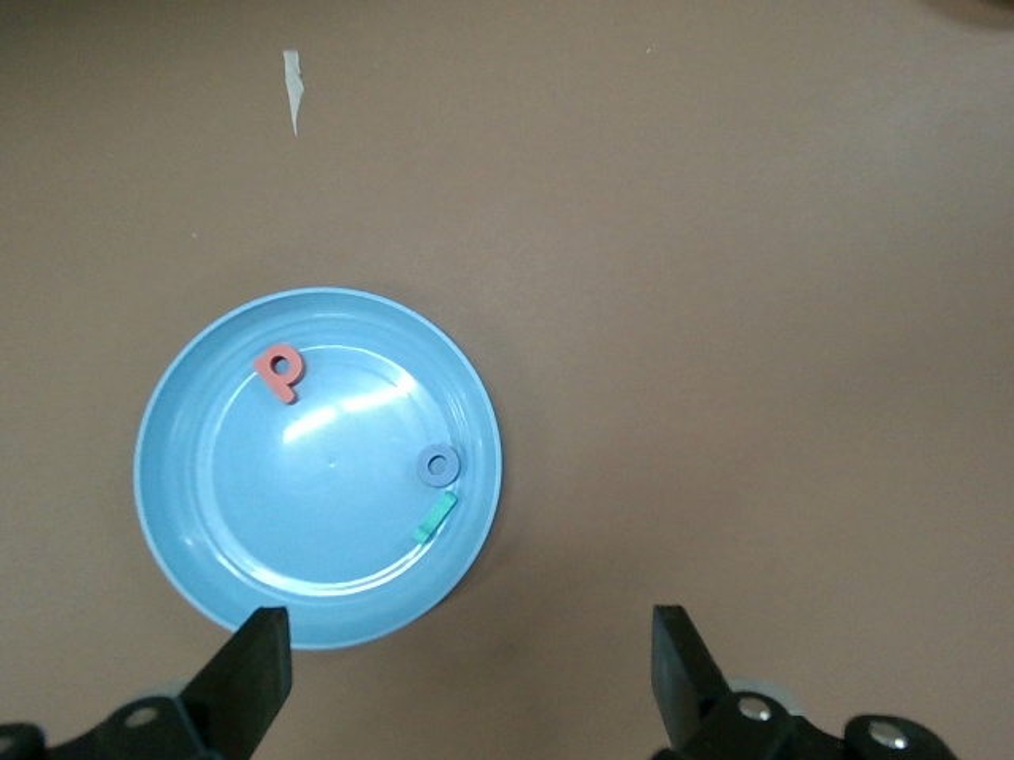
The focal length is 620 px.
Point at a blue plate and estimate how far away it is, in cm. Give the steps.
Position in the image: (297, 505)
Endpoints: (144, 416), (493, 516)
Apparent span = √((493 − 144)² + (516 − 416)²) = 363 px
Real span ≈ 19.8 cm
Depth = focal length × real span / apparent span = 620 × 19.8 / 363 = 33.8 cm
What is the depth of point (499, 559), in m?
0.36
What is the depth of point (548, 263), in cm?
38.1
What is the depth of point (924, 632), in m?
0.38
